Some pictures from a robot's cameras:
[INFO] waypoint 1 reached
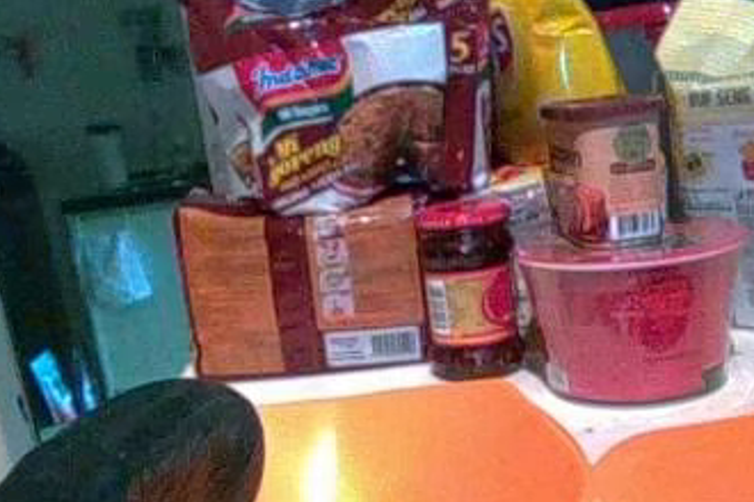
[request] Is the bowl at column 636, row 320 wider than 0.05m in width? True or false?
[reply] true
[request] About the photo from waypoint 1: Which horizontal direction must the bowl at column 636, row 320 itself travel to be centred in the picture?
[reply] left
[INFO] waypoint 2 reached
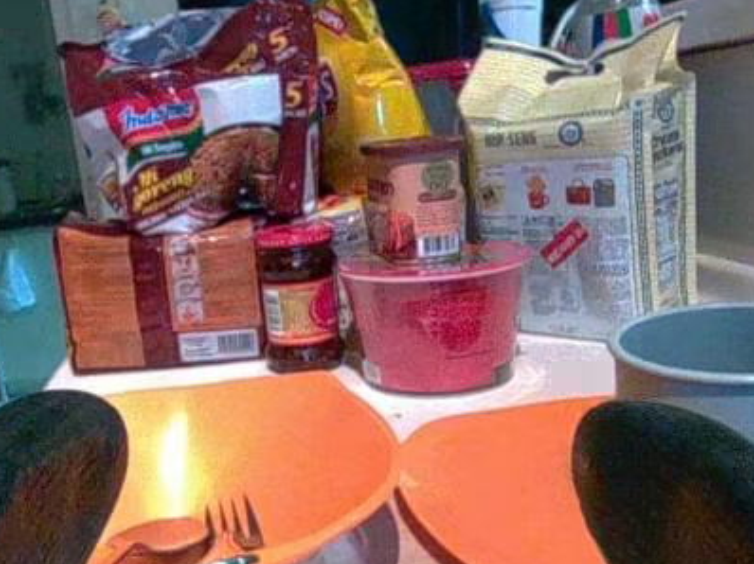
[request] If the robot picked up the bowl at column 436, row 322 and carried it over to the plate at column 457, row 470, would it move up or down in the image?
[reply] down
